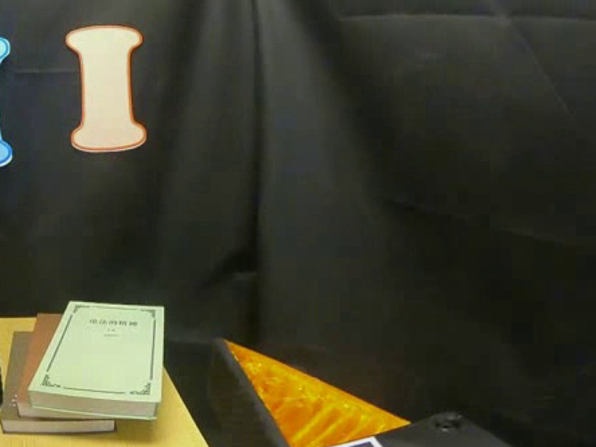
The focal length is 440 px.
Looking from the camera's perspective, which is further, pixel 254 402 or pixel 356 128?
pixel 356 128

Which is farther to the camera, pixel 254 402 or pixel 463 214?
pixel 463 214

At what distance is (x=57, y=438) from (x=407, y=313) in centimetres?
58.1

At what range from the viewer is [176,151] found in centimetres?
81.9

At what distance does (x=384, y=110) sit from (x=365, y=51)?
0.119 metres

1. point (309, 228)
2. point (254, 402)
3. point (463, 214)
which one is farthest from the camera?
point (309, 228)

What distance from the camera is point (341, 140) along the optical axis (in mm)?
755

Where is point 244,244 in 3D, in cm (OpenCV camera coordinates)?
(-11.0, 5.0, 89.2)

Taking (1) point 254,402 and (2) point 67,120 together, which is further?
(2) point 67,120

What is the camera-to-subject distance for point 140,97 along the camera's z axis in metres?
0.751

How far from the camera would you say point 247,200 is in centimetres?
87.1

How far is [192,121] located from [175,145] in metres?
0.066

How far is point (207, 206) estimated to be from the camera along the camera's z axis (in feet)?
2.800

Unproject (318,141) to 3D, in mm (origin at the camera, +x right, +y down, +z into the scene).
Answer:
(43, -164, 779)

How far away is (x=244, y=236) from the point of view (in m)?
0.887

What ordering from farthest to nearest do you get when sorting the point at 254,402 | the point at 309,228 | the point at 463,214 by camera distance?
the point at 309,228 → the point at 463,214 → the point at 254,402

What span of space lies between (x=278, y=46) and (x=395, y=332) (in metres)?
0.642

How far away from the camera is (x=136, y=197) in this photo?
2.594 ft

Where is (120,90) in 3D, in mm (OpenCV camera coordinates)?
(-327, -289, 725)

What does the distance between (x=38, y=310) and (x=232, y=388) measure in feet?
2.566

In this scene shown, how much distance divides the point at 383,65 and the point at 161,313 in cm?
57.2

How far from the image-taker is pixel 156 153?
79.3 centimetres

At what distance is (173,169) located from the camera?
32.44 inches
